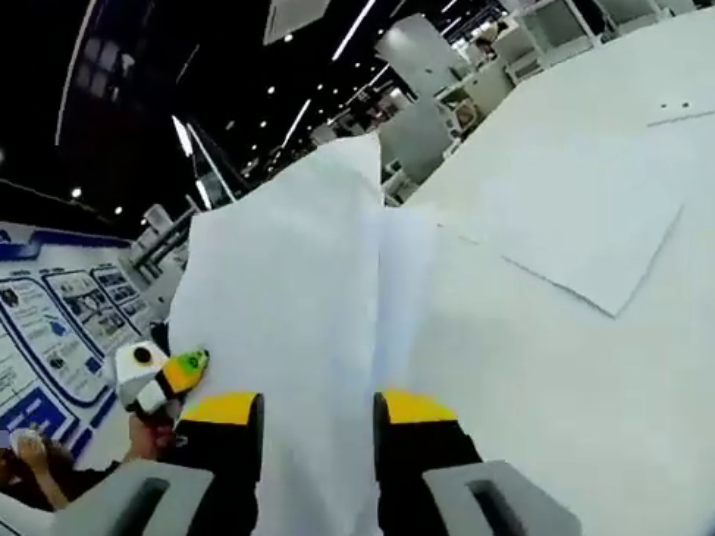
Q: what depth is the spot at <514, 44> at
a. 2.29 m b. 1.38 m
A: a. 2.29 m
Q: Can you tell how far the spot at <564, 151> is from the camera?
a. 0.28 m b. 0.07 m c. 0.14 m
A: a. 0.28 m
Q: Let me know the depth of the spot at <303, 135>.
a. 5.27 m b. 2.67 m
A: a. 5.27 m
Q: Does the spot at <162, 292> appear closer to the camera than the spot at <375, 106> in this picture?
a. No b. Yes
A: b. Yes
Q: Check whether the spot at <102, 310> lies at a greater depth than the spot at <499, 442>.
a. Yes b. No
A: a. Yes
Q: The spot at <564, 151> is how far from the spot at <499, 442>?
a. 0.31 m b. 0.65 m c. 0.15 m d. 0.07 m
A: a. 0.31 m
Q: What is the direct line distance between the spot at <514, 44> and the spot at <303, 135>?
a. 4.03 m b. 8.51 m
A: a. 4.03 m
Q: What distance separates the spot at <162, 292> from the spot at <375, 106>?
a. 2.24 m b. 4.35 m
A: b. 4.35 m
